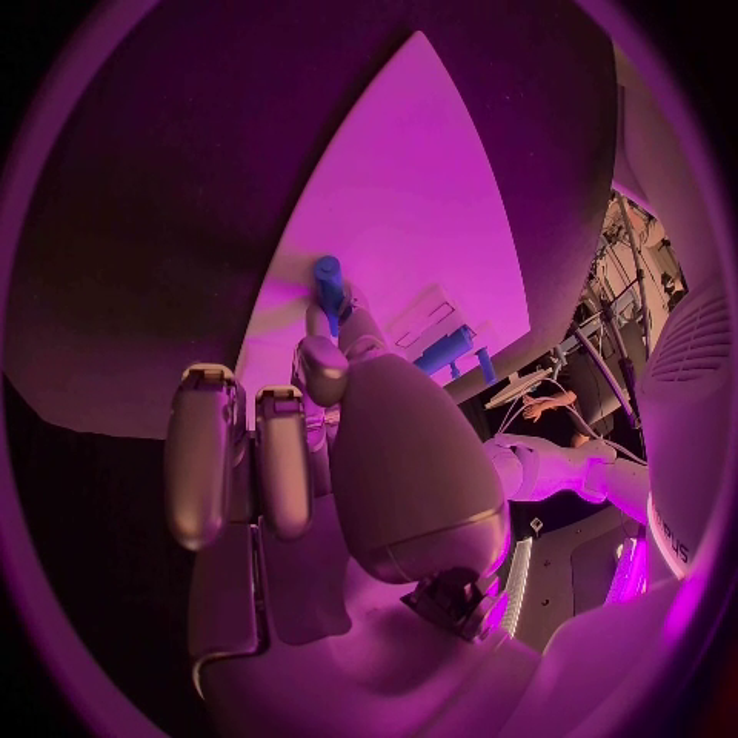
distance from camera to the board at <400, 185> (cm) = 8.2
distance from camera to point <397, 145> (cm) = 6.7
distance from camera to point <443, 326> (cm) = 17.1
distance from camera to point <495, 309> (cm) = 20.7
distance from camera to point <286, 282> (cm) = 11.0
